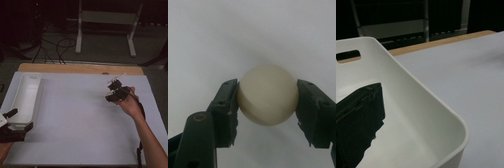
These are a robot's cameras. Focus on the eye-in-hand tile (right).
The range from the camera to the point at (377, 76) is 33.5 cm.
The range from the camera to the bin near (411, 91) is 19.2 cm.
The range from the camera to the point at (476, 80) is 33.2 cm.
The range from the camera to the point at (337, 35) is 181.2 cm.
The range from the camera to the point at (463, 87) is 31.4 cm.
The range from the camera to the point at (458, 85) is 32.1 cm.
